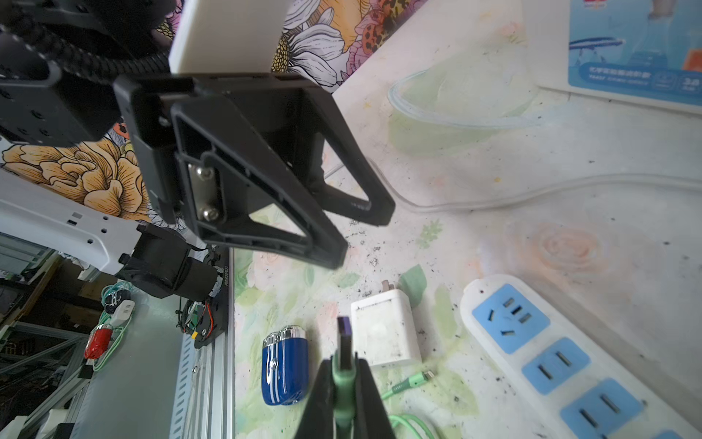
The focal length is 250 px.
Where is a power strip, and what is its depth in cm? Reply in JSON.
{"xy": [583, 392], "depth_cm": 13.8}
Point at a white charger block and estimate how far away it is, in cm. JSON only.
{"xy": [381, 314], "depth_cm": 22.4}
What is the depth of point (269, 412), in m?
0.278
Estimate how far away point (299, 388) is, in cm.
25.0
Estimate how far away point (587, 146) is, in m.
0.221
